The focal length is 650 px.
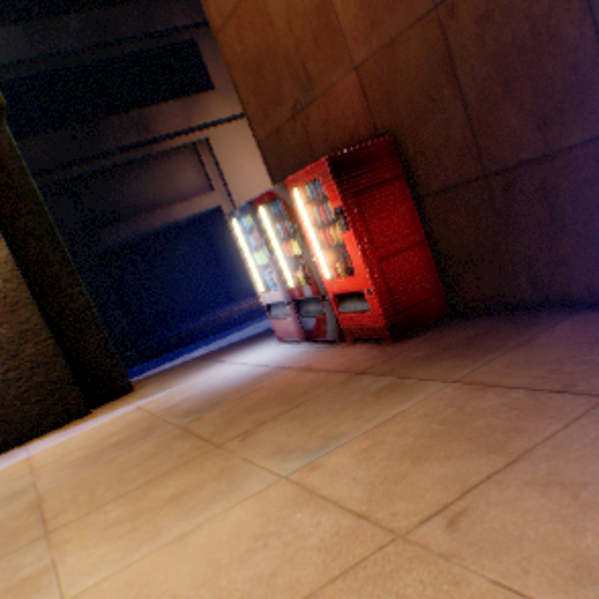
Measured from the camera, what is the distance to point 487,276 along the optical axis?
6550 millimetres

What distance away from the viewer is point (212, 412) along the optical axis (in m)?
7.09

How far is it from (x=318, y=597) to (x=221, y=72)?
22577 millimetres

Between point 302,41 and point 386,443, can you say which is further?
point 302,41

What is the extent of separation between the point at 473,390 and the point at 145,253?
22.0 m

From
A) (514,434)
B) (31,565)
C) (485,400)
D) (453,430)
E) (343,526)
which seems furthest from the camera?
(31,565)

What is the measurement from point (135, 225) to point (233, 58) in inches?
520

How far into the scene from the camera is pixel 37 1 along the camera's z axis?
22.0 m

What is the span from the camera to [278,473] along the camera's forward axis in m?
4.42

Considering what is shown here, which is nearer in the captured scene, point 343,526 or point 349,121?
point 343,526

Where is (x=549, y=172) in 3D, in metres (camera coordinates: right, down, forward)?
(2.09, -1.03, 5.41)

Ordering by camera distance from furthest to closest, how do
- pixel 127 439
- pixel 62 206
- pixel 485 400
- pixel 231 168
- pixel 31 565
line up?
pixel 231 168, pixel 62 206, pixel 127 439, pixel 31 565, pixel 485 400

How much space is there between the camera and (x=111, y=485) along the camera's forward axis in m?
5.79

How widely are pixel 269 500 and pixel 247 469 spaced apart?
0.78 metres

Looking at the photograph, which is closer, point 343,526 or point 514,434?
point 343,526

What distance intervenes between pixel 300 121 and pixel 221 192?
1491cm

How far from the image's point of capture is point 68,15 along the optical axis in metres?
21.8

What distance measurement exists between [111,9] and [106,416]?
16658mm

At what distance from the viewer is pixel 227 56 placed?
9910 mm

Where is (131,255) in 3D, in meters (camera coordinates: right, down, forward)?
(-6.01, -1.40, 25.13)

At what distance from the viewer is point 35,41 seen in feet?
69.6

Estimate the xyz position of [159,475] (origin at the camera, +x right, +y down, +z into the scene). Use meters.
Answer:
(-1.16, 1.52, 5.50)

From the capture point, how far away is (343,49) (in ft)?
24.2
